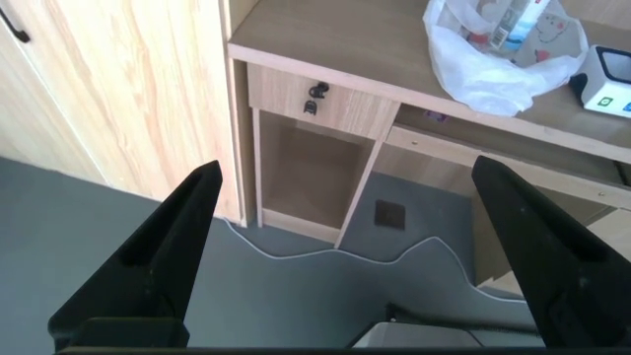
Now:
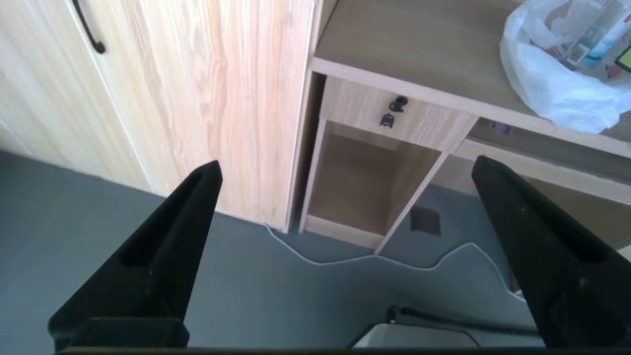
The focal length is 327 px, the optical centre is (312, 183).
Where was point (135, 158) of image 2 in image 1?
[85, 151]
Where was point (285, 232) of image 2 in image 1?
[244, 226]
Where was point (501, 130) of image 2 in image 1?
[435, 118]
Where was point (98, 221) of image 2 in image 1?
[54, 215]
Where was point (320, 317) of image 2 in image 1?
[274, 310]
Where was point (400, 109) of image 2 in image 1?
[321, 96]
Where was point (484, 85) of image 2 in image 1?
[405, 70]
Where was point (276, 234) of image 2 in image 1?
[235, 228]
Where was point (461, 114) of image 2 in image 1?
[383, 100]
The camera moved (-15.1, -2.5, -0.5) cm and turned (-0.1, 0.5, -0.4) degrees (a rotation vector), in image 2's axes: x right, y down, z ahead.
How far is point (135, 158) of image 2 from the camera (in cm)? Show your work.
Same point in image 1: (85, 151)
Lens distortion: small
Corrected for the turn = (85, 151) rotated by (0.1, -0.5, 0.4) degrees = (81, 149)
Shift in x = 81 - 135 = -54 px
Pixels from centre = 81 - 312 = -231 px
Depth = (focal length × move right - pixels from centre × move ahead) / shift = (327 × (-15.1) - (-231) × (-0.5)) / (-54) = (-4937.7 - 115.5) / (-54) = -5053.2 / (-54) = 93.6 cm
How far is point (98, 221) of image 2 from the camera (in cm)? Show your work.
Same point in image 1: (54, 215)
Lens distortion: small
Corrected for the turn = (54, 215) rotated by (0.1, -0.5, 0.4) degrees = (49, 213)
Shift in x = 49 - 98 = -49 px
Pixels from centre = 49 - 312 = -263 px
Depth = (focal length × move right - pixels from centre × move ahead) / shift = (327 × (-15.1) - (-263) × (-0.5)) / (-49) = (-4937.7 - 131.5) / (-49) = -5069.2 / (-49) = 103.5 cm
